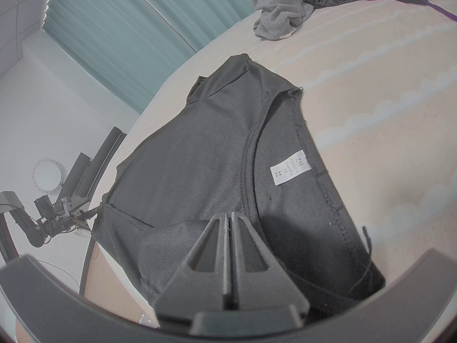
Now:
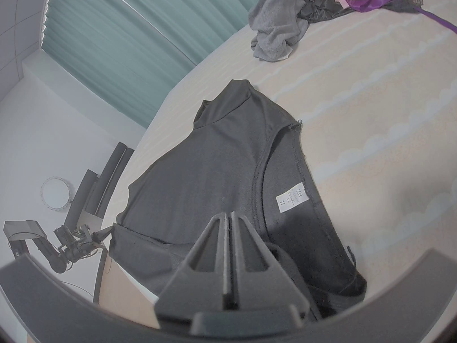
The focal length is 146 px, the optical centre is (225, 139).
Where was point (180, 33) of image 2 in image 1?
[183, 19]
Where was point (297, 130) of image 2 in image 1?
[297, 96]
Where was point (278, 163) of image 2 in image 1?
[274, 130]
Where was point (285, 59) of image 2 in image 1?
[287, 37]
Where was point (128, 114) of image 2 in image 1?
[125, 99]
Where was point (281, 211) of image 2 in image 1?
[276, 183]
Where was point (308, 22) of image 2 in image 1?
[314, 7]
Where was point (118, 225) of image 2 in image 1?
[103, 206]
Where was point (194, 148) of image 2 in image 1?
[184, 123]
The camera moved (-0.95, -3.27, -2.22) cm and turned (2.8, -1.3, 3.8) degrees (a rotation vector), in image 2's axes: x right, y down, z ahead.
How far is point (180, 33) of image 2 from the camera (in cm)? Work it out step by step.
In image 1: (183, 19)
Lens distortion: too large to triangulate
Depth by eye ≈ 132.3 cm
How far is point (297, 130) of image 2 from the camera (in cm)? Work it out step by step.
In image 1: (297, 96)
Lens distortion: too large to triangulate
Depth by eye ≈ 16.4 cm
